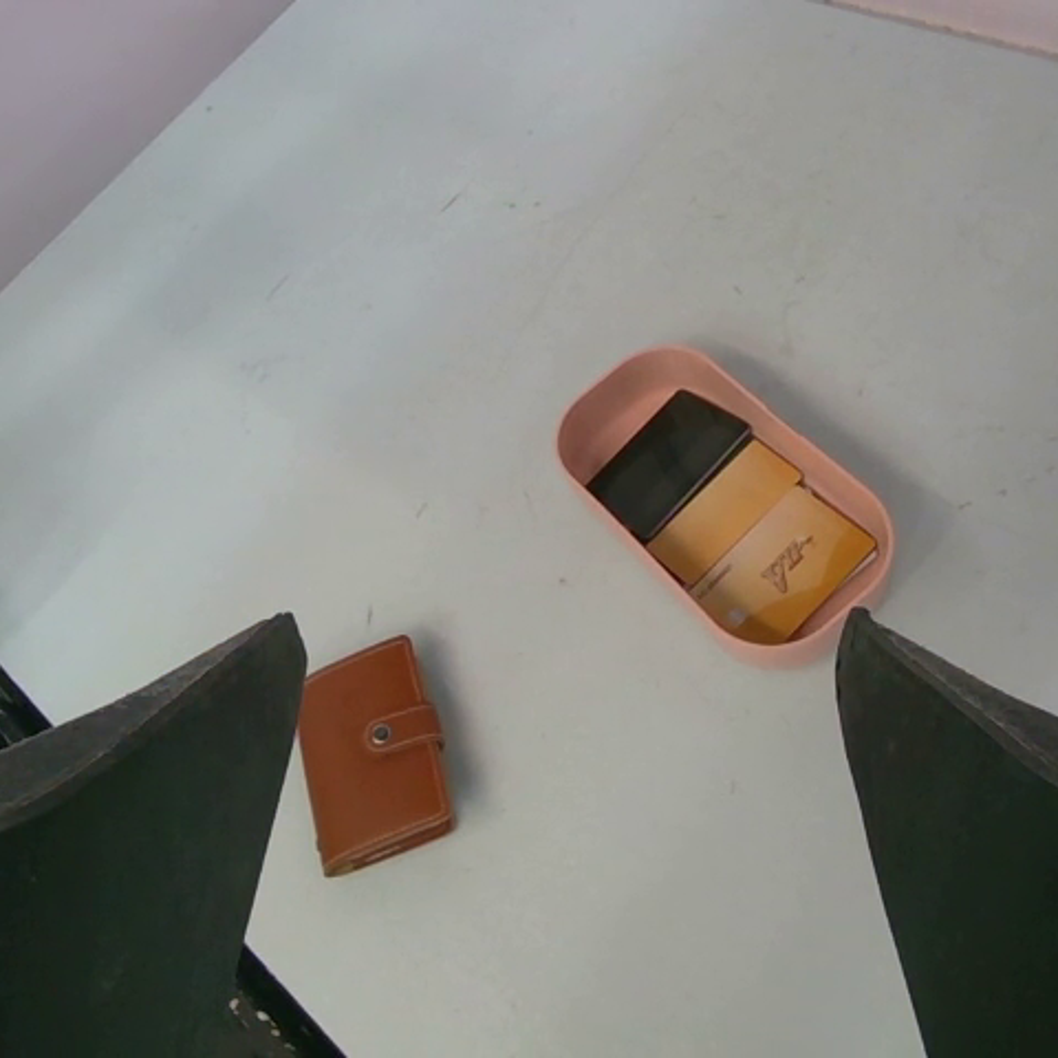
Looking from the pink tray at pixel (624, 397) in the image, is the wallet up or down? Down
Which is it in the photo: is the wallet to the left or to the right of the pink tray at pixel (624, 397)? Left
